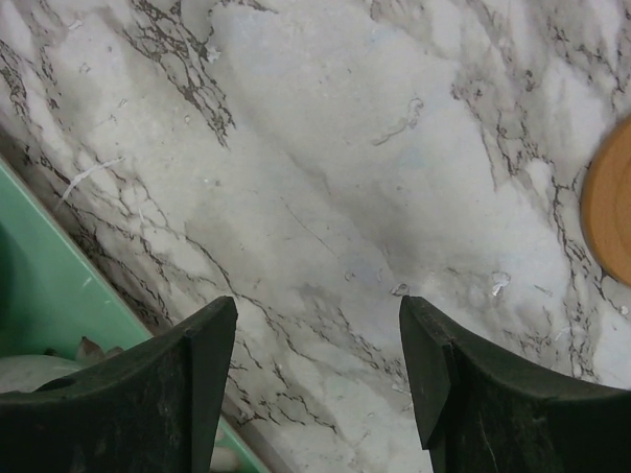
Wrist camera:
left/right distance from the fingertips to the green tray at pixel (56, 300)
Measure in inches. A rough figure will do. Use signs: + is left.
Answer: 5
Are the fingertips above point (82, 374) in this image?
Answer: yes
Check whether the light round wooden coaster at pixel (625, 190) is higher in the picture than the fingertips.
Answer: yes
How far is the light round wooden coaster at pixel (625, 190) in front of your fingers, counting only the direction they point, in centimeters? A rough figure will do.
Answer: 5
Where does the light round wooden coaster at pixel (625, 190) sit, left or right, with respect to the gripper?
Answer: right
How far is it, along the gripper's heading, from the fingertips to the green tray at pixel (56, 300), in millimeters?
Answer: 29
